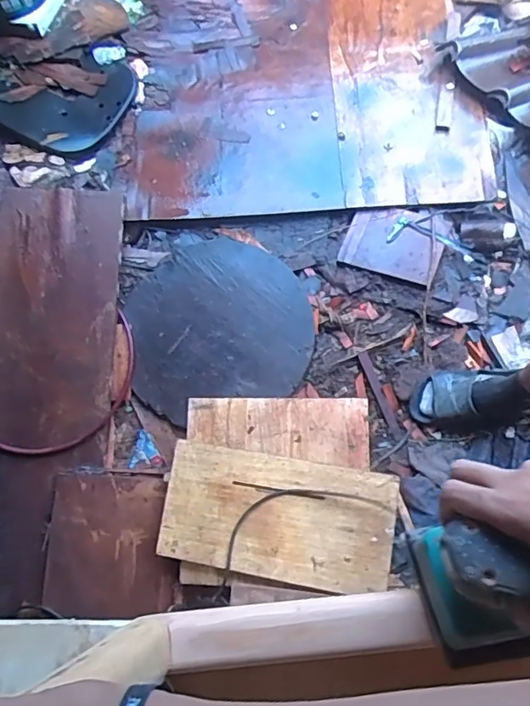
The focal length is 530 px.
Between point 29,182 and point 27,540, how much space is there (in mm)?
862

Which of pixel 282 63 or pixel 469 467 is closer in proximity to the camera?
pixel 469 467

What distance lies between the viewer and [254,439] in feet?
3.88

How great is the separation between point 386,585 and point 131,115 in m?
1.33

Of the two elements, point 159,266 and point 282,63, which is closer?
point 159,266

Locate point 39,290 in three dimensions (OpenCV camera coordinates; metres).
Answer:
(-0.535, -0.148, 1.266)

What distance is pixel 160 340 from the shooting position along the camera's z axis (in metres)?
1.27

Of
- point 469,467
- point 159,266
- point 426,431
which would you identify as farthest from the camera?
point 159,266

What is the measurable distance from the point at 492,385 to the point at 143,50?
53.08 inches

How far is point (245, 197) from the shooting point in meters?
1.35

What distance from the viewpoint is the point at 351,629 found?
0.45m

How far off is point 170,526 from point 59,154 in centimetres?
99.0

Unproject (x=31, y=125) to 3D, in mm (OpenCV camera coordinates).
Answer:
(-622, -606, 1417)

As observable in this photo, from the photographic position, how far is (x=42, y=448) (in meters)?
1.21

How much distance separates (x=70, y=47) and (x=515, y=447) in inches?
61.83

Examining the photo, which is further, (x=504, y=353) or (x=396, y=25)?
(x=396, y=25)

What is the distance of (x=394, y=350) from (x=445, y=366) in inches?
4.61

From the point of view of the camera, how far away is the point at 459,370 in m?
1.18

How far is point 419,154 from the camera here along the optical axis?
4.394 feet

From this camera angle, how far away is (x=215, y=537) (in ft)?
3.70

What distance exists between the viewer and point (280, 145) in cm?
140.2

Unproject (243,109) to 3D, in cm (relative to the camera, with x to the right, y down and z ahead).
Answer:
(-5.9, -66.3, 145.3)

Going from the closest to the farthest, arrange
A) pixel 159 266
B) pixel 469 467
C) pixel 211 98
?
pixel 469 467
pixel 159 266
pixel 211 98
